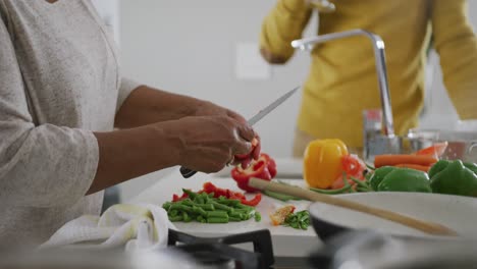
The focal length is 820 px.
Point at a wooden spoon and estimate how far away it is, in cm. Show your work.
Position in the image: (353, 207)
Edge pixels: (251, 180), (457, 233)
Size in pixels = sqrt((457 - 251)**2 + (233 - 180)**2) = 213 px
Physical size ~ 23.7 cm
Depth = focal length * physical size / size in pixels = 820 * 23.7 / 213 = 91.2 cm
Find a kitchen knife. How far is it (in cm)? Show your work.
Position in the image: (251, 122)
Edge pixels: (182, 175), (299, 86)
Size in pixels = sqrt((299 - 182)**2 + (175 - 86)**2) = 147 px
Physical size ~ 23.1 cm
Depth = focal length * physical size / size in pixels = 820 * 23.1 / 147 = 128.9 cm
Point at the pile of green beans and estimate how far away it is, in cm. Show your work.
Position in the image: (209, 209)
Edge pixels: (162, 206), (259, 213)
Size in pixels = sqrt((259 - 162)**2 + (213 - 206)**2) = 97 px
Physical size ~ 14.7 cm
Depth = focal length * physical size / size in pixels = 820 * 14.7 / 97 = 124.3 cm
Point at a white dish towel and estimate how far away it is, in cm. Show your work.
Position in the image: (116, 229)
Edge pixels: (40, 246), (171, 223)
Size in pixels = sqrt((171 - 40)**2 + (246 - 223)**2) = 133 px
Physical size ~ 17.1 cm
Depth = focal length * physical size / size in pixels = 820 * 17.1 / 133 = 105.4 cm
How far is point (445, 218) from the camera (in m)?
0.99
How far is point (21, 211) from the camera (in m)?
1.20
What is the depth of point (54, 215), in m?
1.24
